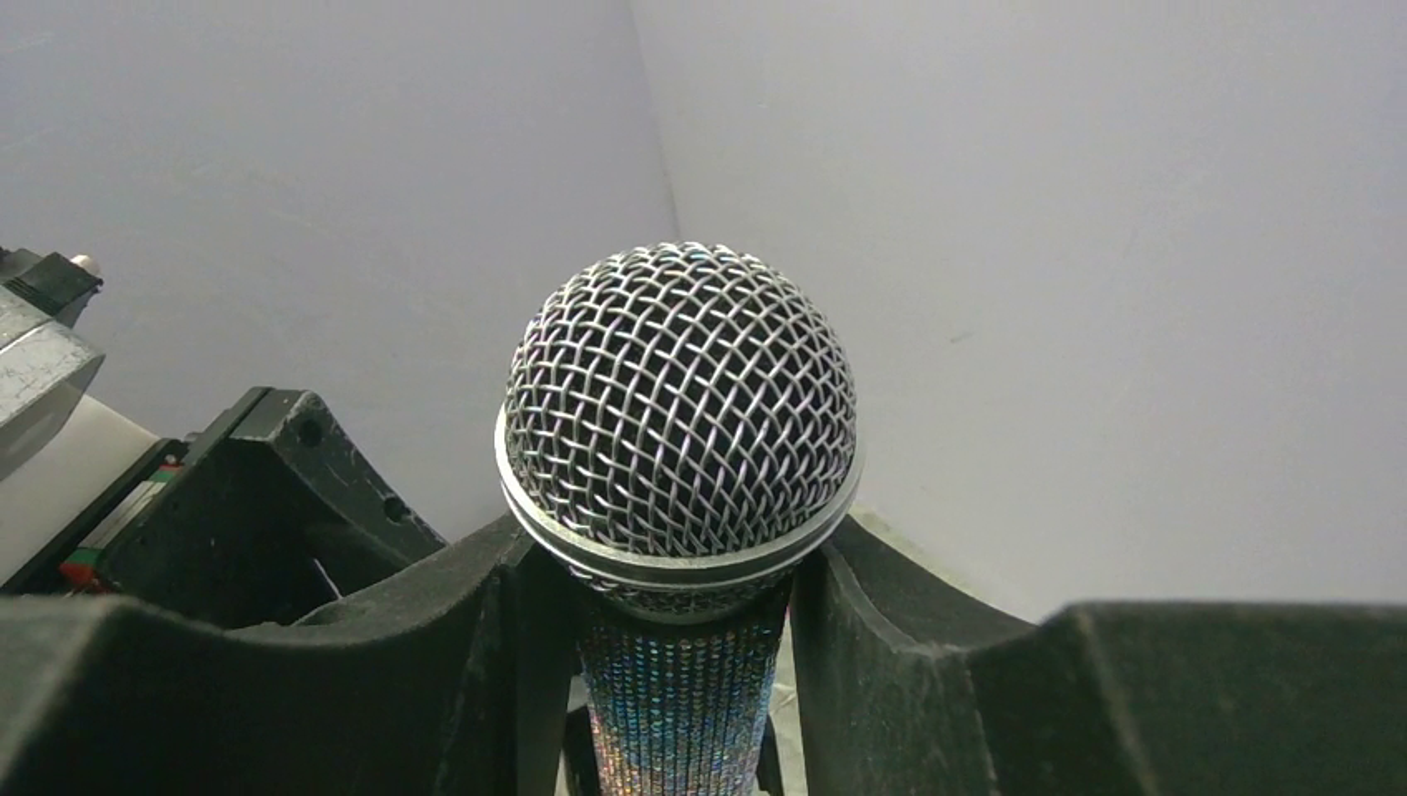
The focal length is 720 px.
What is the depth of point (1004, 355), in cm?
44.0
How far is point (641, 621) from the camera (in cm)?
10.1
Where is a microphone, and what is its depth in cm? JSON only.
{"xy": [676, 440], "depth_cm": 8.4}
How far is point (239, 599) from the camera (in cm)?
17.5
